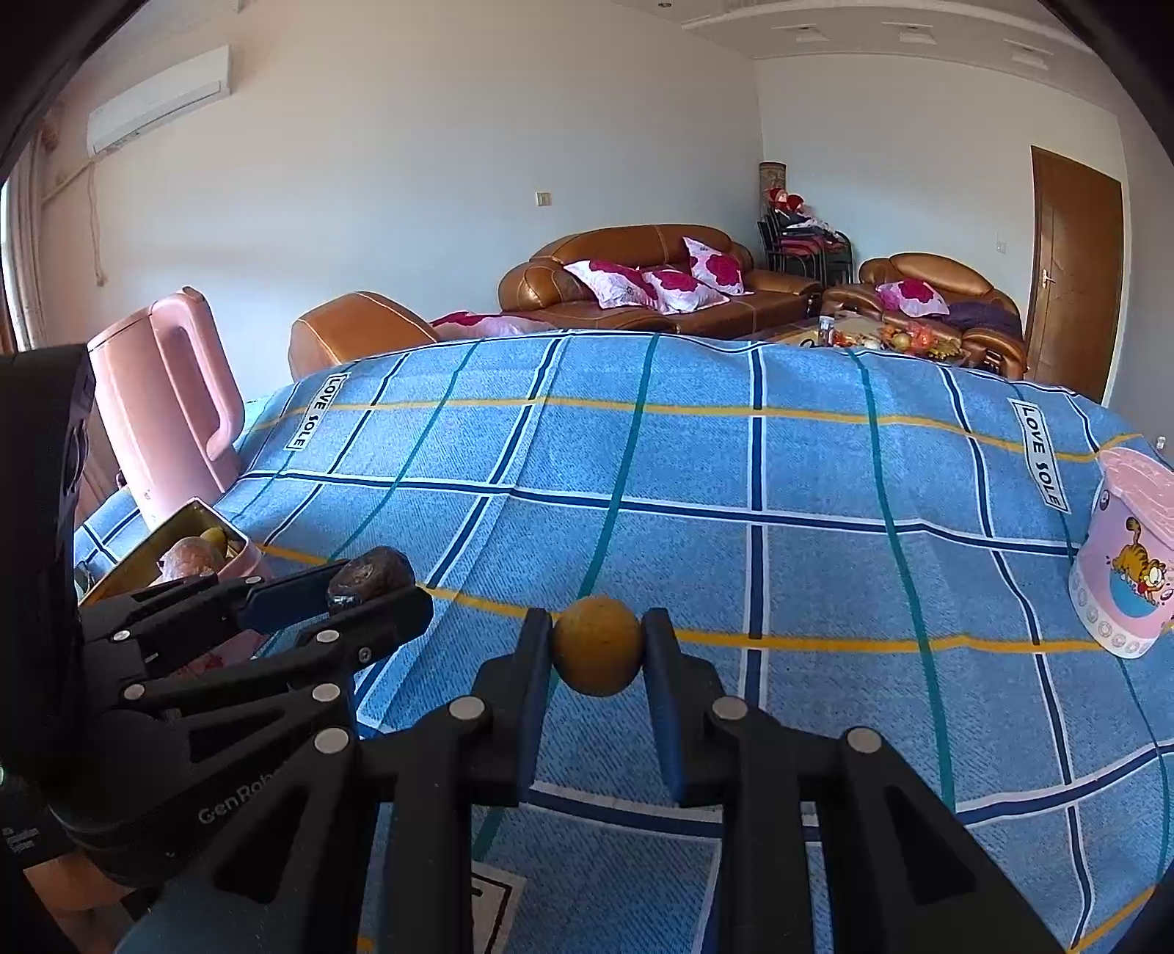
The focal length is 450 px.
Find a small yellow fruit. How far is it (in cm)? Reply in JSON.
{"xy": [596, 645], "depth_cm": 10.7}
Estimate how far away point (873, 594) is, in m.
0.176
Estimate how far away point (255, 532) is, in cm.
27.4
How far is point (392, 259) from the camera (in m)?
1.913
